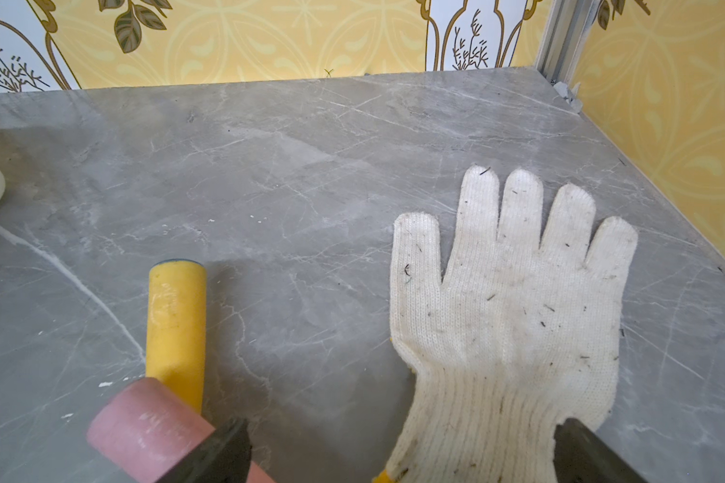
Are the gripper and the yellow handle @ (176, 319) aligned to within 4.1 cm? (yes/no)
No.

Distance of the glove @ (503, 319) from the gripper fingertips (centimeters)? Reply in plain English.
The glove @ (503, 319) lies roughly 10.9 cm from the fingertips.

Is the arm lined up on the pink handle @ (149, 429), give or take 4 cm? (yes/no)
No.

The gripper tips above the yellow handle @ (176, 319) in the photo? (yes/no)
No.

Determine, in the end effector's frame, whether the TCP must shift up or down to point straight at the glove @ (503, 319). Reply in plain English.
In the gripper's own frame, pointing straight at the glove @ (503, 319) requires the gripper to move down.

